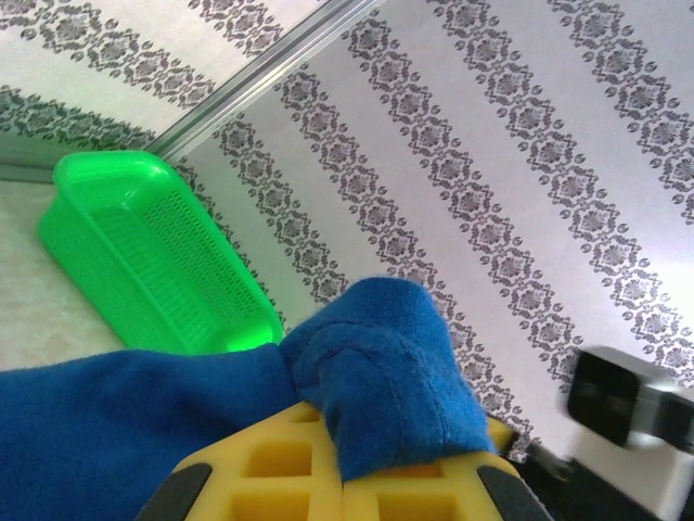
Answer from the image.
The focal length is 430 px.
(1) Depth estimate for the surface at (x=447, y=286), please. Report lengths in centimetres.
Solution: 68.5 cm
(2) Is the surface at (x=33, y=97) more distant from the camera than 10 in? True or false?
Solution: true
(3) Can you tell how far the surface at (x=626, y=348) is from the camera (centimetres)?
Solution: 63.9 cm
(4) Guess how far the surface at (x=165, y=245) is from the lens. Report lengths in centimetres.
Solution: 72.0 cm
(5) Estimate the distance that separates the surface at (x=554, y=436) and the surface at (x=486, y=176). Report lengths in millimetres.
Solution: 430 mm
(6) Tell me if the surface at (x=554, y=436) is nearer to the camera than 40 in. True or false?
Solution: true
